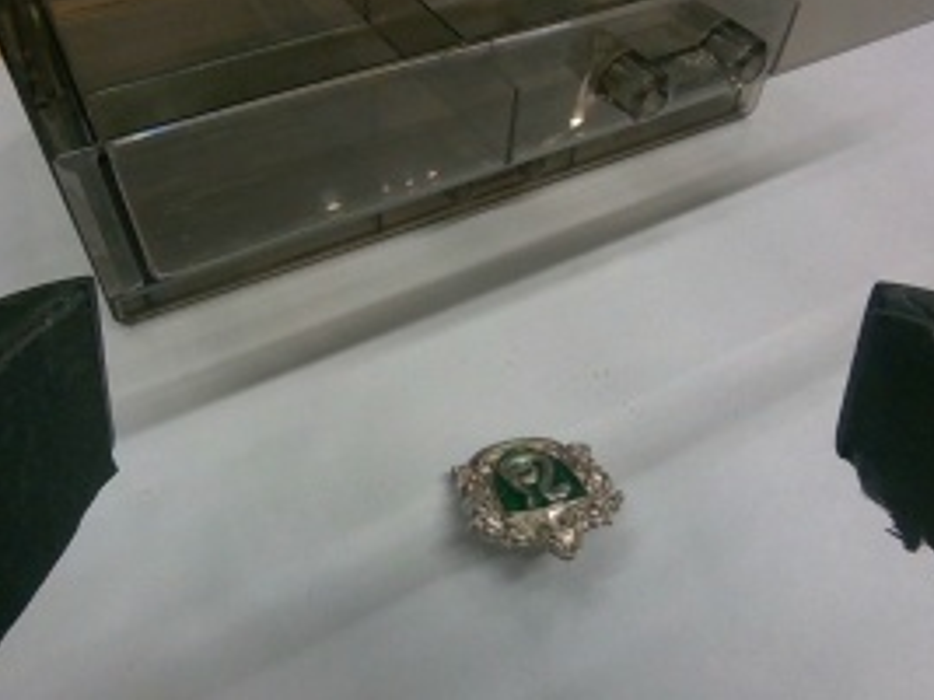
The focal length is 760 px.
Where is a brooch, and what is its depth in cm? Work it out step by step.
Location: (533, 484)
Edges: (455, 480), (617, 510)
Size in the image = sqrt((617 - 455)^2 + (510 - 480)^2) = 165 px
Physical size: about 3.6 cm
Distance from the camera = focal length * physical size / size in the image = 760 * 3.6 / 165 = 16.6 cm
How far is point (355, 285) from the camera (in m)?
0.230
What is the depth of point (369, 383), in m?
0.204
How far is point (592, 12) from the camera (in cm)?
13.7
